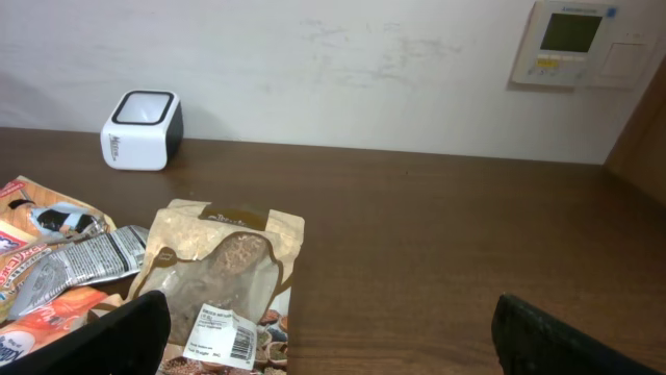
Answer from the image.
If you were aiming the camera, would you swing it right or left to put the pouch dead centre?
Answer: left
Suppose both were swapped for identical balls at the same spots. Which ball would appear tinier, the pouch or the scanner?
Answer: the scanner
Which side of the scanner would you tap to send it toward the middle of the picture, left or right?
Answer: left
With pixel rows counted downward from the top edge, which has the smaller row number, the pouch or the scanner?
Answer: the scanner
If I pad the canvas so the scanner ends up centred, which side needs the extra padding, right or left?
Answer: left
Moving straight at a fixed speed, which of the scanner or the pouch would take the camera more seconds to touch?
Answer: the scanner
